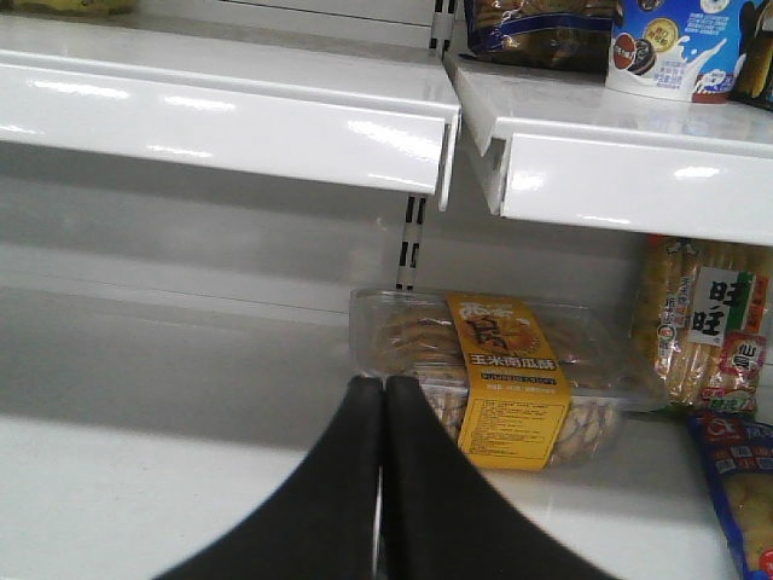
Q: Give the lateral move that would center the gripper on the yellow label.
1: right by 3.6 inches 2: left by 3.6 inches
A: 1
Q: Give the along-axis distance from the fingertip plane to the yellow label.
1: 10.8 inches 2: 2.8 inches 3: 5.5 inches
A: 1
